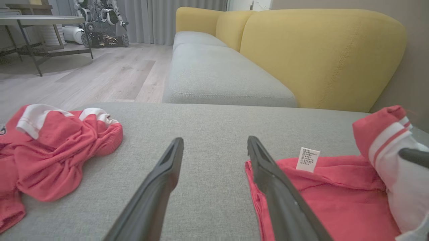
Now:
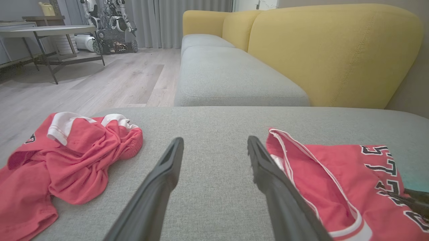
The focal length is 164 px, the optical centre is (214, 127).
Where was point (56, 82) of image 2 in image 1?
[40, 74]
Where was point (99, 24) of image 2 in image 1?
[89, 16]
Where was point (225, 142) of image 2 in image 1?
[209, 140]
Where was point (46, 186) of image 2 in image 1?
[14, 181]
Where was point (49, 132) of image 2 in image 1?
[19, 125]
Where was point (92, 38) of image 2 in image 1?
[81, 30]
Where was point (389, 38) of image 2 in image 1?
[374, 44]
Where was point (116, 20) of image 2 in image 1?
[107, 12]
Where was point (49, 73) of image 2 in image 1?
[33, 64]
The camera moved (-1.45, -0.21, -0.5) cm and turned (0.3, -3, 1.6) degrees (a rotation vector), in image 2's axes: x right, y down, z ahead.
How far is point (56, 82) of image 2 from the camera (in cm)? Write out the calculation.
Same point in image 1: (40, 74)
Lens distortion: too large to triangulate
Depth by eye ≈ 148.1 cm
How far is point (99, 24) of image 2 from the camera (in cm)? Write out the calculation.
Same point in image 1: (89, 16)
Lens distortion: too large to triangulate
Depth by eye ≈ 274.5 cm
